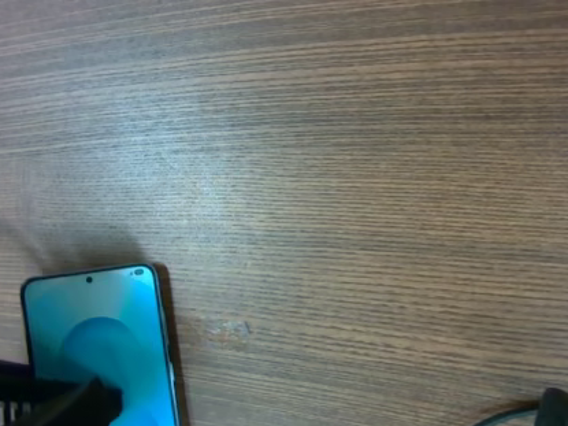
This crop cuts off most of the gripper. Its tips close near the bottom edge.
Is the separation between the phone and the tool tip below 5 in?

no

